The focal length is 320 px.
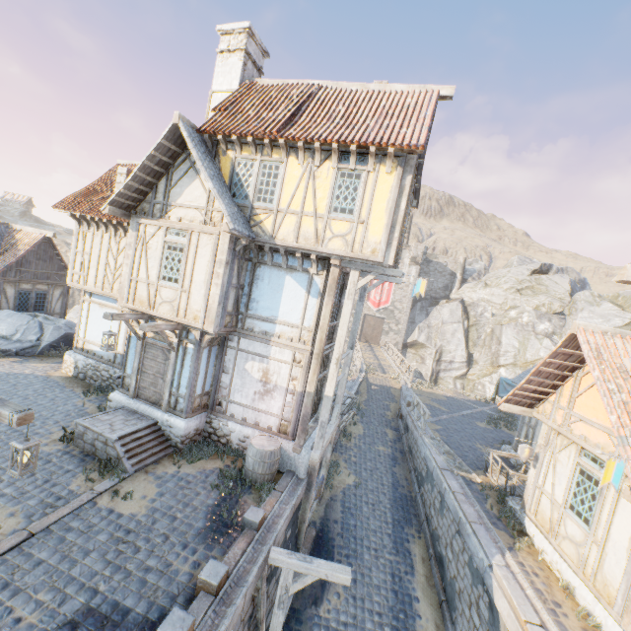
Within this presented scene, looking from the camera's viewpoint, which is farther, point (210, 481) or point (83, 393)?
point (83, 393)

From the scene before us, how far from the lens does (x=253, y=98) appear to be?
10828 millimetres

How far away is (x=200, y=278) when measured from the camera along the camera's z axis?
966 cm

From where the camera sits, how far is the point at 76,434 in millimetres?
9203

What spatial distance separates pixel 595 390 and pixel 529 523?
4.53m

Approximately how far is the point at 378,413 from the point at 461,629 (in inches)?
467

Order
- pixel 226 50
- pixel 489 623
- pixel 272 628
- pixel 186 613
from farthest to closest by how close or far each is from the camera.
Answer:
pixel 226 50 > pixel 489 623 > pixel 272 628 > pixel 186 613

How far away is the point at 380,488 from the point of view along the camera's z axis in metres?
14.0

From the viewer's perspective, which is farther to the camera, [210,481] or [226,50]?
[226,50]

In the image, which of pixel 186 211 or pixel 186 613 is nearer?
pixel 186 613

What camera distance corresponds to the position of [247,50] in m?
11.6

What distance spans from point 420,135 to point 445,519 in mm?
12148

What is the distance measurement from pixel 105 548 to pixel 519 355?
128 ft

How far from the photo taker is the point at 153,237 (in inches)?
405

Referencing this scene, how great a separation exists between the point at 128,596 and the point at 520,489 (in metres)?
12.7

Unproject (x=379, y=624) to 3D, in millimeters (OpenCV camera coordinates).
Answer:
(1809, 8794, 8977)

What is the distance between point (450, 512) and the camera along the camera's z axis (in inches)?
417

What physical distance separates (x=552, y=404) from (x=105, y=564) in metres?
11.7

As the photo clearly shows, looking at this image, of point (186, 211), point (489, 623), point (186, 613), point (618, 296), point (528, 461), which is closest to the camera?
point (186, 613)

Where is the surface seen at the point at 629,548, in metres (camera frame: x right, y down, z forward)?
(6.56, 4.87, 6.59)

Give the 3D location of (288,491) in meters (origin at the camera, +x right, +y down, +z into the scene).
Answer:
(-0.78, 5.06, 9.06)

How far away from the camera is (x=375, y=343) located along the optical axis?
145 ft

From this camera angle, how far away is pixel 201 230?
958cm
